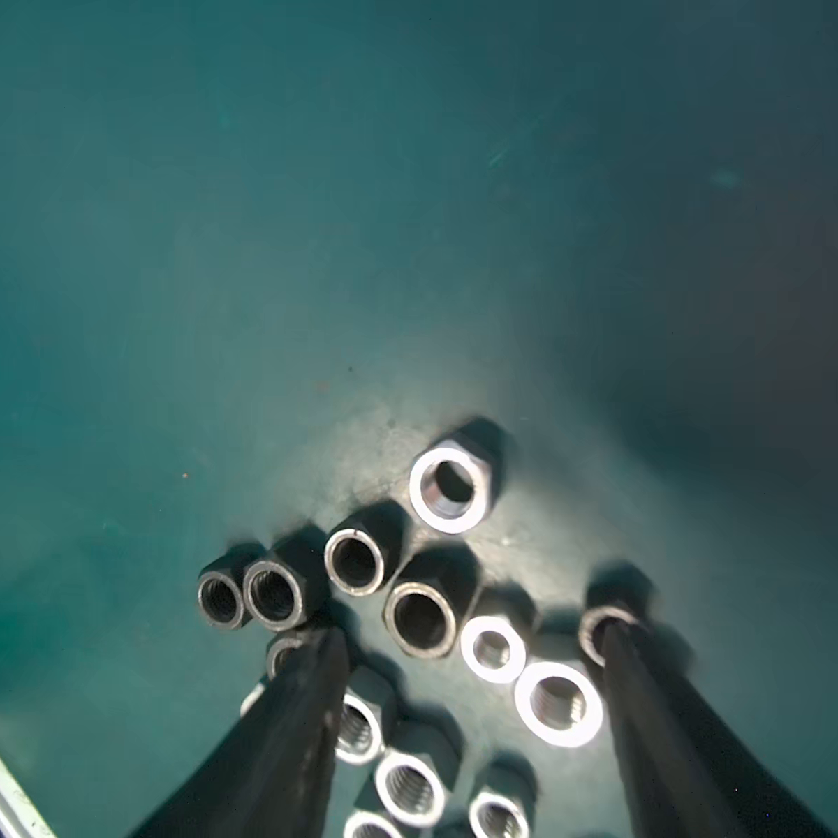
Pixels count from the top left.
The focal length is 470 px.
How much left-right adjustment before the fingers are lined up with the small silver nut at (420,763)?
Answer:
18 millimetres to the left
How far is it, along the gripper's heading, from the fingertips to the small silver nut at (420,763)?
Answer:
Approx. 23 millimetres
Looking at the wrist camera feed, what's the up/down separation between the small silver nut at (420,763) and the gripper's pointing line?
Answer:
69 millimetres down
